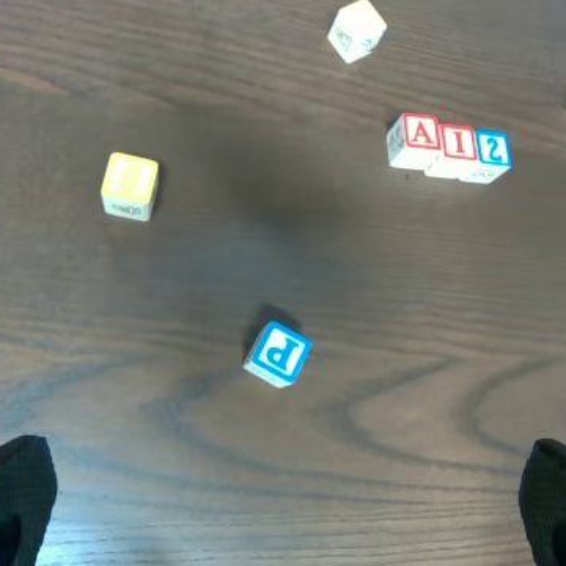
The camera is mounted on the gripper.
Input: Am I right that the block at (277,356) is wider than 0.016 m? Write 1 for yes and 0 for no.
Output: 1
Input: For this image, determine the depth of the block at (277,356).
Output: 30.8 cm
